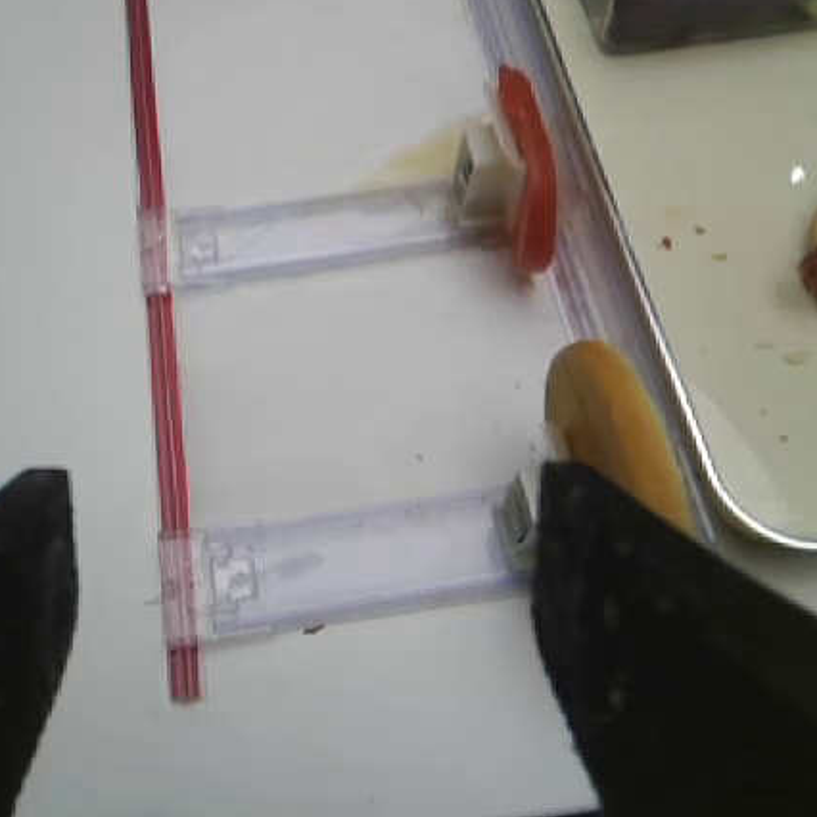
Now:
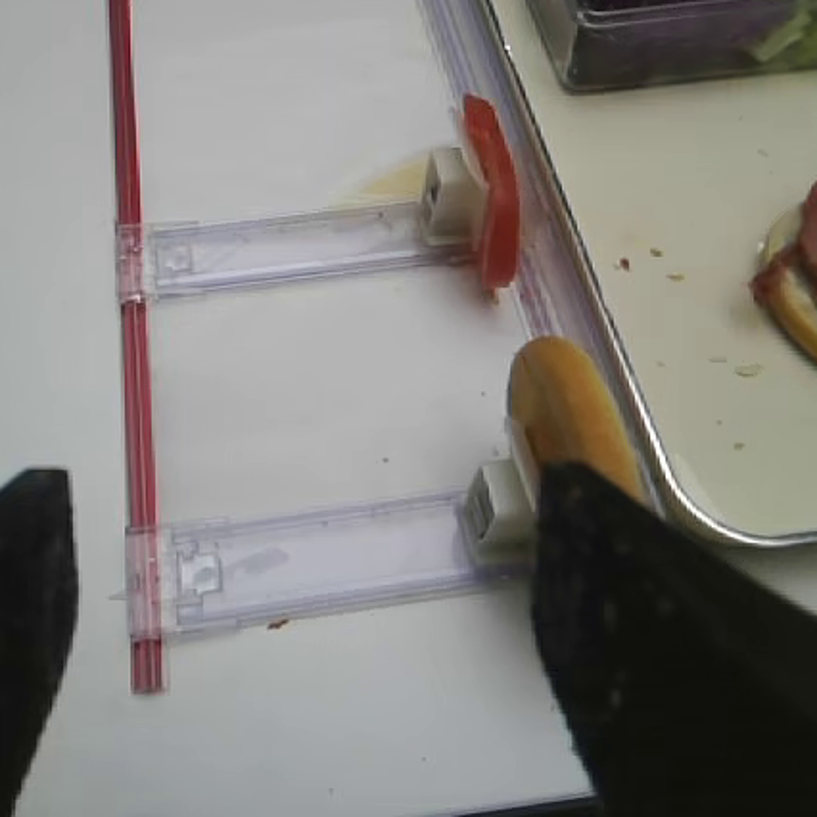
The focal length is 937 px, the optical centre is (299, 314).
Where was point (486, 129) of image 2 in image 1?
[521, 105]
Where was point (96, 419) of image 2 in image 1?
[125, 418]
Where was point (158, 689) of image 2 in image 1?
[195, 697]
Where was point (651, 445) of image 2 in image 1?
[692, 441]
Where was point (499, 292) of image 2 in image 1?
[535, 277]
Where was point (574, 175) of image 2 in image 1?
[613, 146]
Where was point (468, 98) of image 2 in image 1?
[503, 70]
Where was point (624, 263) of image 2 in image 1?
[666, 242]
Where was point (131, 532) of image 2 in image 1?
[164, 536]
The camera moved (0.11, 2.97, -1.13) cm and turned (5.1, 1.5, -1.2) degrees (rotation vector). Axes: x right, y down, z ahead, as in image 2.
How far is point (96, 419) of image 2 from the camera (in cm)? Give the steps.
Same point in image 1: (125, 418)
Lens distortion: small
Without the rotation = (125, 418) rotated by (-5.1, -1.5, 1.2) degrees = (94, 500)
Shift in y = 500 - 419 = 81 px
Pixels from centre = 500 - 314 = 186 px
Depth = (focal length * move down - pixels from centre * move ahead) / shift = (937 * 2.97 - 186 * (-1.13)) / 81 = (2782.89 - (-210.18)) / 81 = 2993.07 / 81 = 37.0 cm
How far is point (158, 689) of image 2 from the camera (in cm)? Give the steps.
Same point in image 1: (195, 697)
Lens distortion: small
Without the rotation = (195, 697) rotated by (-5.1, -1.5, 1.2) degrees = (156, 797)
Shift in y = 797 - 689 = 108 px
Pixels from centre = 797 - 314 = 483 px
Depth = (focal length * move down - pixels from centre * move ahead) / shift = (937 * 2.97 - 483 * (-1.13)) / 108 = (2782.89 - (-545.79)) / 108 = 3328.68 / 108 = 30.8 cm
